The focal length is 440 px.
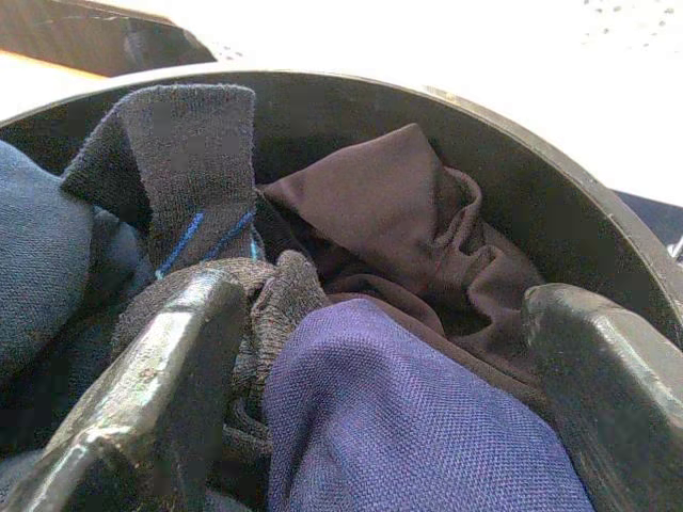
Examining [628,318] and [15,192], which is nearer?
[628,318]

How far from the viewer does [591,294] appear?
82 mm

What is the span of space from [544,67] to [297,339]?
184 mm

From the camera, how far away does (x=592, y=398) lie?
73 mm

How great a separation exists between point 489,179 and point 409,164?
0.142 ft

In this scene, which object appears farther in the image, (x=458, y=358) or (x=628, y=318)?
(x=458, y=358)

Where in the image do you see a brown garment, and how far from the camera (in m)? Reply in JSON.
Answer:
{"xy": [406, 224], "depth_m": 0.175}

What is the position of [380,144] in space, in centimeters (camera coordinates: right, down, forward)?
(1.5, -4.7, 18.5)

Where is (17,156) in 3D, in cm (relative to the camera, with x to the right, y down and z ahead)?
(-10.1, -3.0, 13.1)

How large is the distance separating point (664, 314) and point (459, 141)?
0.11m

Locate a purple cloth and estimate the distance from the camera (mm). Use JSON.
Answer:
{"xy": [406, 426], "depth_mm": 77}

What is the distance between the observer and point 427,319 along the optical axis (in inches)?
6.43

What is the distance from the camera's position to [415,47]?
8.37 inches

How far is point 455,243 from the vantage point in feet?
0.57

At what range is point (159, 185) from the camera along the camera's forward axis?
5.52 inches

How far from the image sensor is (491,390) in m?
0.09

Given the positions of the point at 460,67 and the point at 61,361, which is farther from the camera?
the point at 460,67

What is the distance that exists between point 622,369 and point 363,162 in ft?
0.45

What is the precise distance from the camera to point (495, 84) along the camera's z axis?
214 mm

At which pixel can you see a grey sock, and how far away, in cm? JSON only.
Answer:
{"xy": [187, 159], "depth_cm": 14.1}
